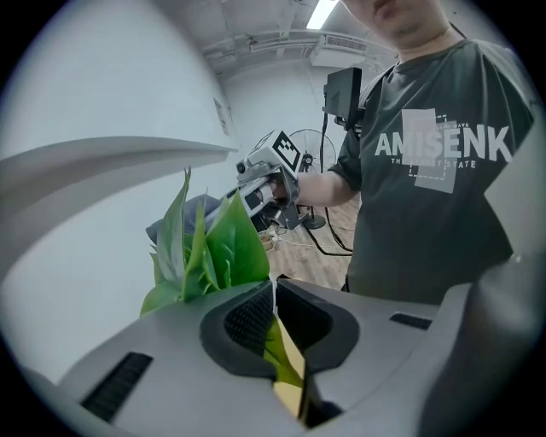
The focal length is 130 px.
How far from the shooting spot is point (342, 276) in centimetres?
124.8

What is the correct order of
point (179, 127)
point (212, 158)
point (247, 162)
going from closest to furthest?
point (247, 162) < point (179, 127) < point (212, 158)

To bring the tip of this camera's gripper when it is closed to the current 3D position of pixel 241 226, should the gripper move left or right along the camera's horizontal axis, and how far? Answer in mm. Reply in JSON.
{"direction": "left", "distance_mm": 35}

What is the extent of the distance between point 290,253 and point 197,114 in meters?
1.88

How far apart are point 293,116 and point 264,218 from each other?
283.1 cm

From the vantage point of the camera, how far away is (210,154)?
1335mm

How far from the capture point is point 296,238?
1.99m

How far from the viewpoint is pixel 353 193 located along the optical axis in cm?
34.7

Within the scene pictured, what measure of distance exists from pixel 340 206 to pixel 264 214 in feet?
8.69

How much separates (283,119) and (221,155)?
1500 millimetres

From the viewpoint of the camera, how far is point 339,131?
7.127 ft

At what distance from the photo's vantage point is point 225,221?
4.27 inches

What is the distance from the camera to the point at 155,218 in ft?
1.67

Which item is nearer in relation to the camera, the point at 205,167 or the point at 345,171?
the point at 345,171

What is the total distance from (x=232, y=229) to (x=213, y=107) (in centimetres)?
200.1

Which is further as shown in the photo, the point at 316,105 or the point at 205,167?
the point at 316,105

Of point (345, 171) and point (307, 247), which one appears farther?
point (307, 247)

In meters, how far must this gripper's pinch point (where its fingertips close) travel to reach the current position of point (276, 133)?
0.19

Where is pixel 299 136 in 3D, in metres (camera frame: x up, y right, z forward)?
(1.490, 0.487, 2.074)

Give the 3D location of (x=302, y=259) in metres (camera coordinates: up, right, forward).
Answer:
(-0.519, 0.385, 1.618)

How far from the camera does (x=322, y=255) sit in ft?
5.16

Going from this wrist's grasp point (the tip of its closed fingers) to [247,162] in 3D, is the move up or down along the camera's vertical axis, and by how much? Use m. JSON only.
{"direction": "up", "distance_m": 0.145}

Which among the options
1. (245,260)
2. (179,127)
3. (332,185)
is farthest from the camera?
(179,127)

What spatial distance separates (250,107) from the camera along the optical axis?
81.24 inches

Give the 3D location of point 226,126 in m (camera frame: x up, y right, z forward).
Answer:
(1.515, -0.757, 1.775)

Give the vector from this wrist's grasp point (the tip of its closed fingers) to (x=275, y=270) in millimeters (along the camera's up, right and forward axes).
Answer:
(-601, 20, 1455)

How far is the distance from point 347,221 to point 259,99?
9.343ft
